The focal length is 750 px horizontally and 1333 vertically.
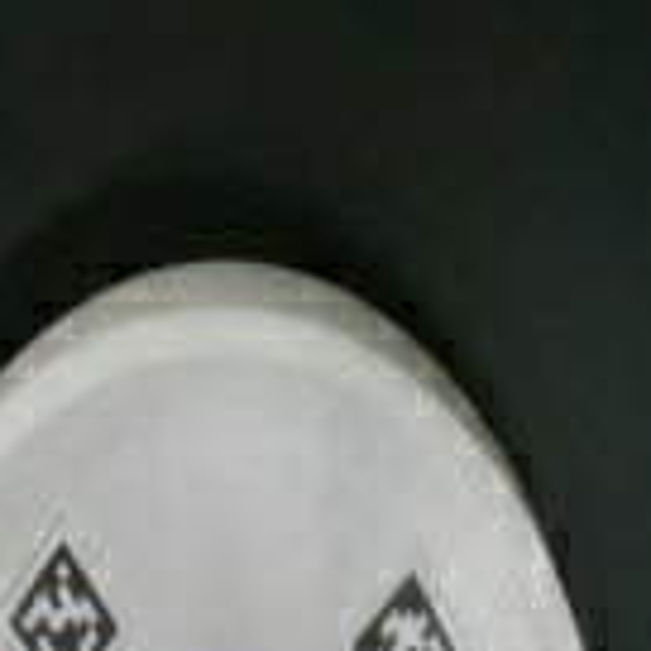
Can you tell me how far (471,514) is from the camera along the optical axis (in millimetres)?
192

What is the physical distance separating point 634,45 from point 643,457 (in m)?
0.059

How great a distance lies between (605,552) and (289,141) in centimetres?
10.3

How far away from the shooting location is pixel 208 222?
6.96 inches

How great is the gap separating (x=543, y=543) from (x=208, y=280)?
87 mm

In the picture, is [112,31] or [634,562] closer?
[112,31]

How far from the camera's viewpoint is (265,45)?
0.169 m

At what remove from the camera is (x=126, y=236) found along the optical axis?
176mm

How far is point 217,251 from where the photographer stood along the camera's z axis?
0.178 meters

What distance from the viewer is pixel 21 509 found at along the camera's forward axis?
181mm

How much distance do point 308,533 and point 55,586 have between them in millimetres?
65

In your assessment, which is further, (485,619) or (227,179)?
(485,619)

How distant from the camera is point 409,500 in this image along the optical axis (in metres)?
0.190

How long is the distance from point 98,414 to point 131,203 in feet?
0.097

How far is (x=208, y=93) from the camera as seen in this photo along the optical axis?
0.171m

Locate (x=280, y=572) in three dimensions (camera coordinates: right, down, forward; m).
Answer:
(-0.012, 0.035, 0.192)

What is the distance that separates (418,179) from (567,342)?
0.146 ft

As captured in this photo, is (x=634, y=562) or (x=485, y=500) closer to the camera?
(x=485, y=500)

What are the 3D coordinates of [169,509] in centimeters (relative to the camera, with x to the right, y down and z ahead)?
(-3.9, 2.6, 18.6)

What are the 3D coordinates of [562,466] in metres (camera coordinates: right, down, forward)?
(0.060, 0.020, 0.197)

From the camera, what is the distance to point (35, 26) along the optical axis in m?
0.164
